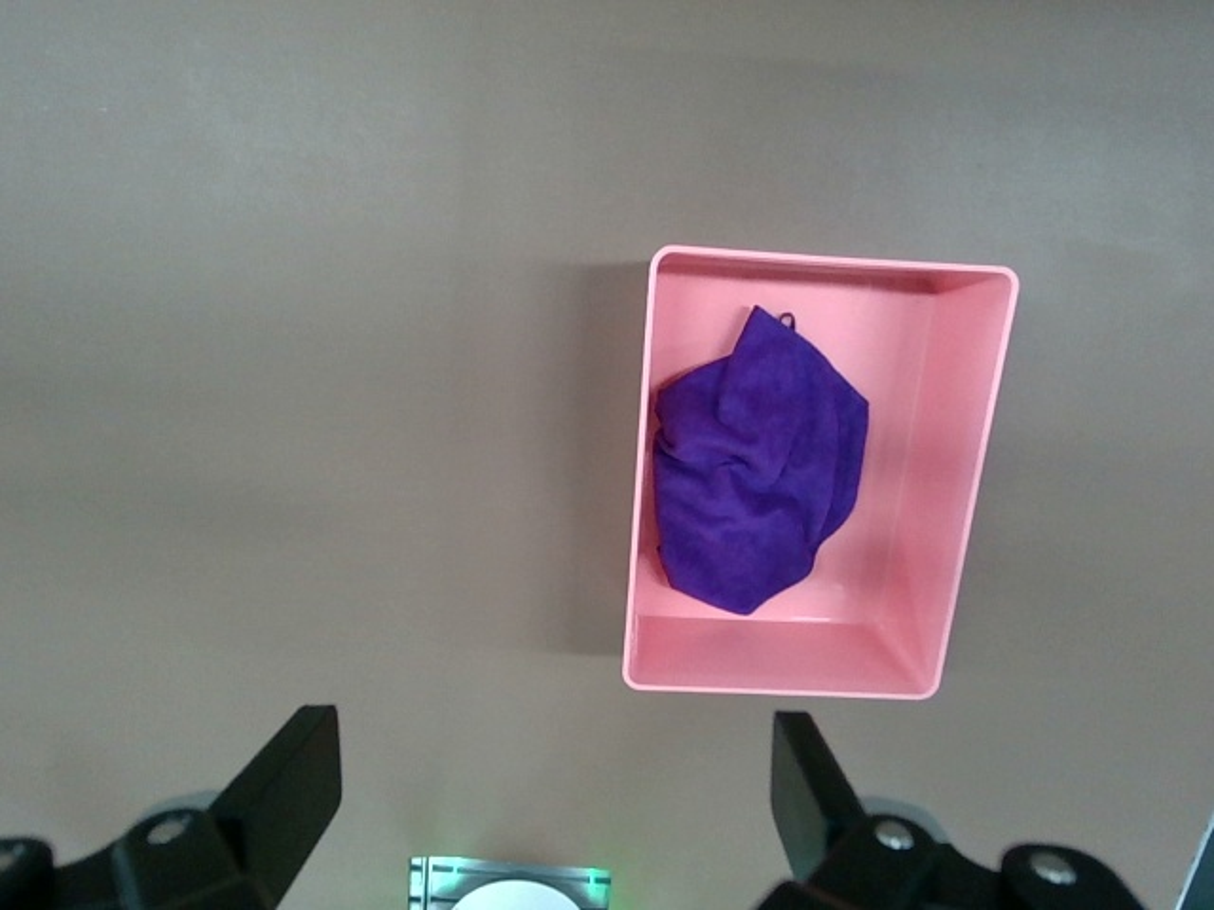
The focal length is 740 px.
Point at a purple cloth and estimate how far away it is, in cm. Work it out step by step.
Location: (765, 427)
Edges: (660, 552), (843, 379)
Apparent size = sqrt((843 - 660)^2 + (552 - 379)^2) = 252 px
Real size: about 20.3 cm
Distance = focal length * real size / apparent size = 740 * 20.3 / 252 = 59.6 cm
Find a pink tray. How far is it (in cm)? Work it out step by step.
Location: (913, 332)
Edges: (638, 466), (975, 488)
Apparent size = sqrt((975 - 638)^2 + (488 - 466)^2) = 338 px
Real size: about 25.4 cm
Distance = focal length * real size / apparent size = 740 * 25.4 / 338 = 55.6 cm
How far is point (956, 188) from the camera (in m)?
0.552
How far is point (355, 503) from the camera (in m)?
0.611
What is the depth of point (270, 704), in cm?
66.3
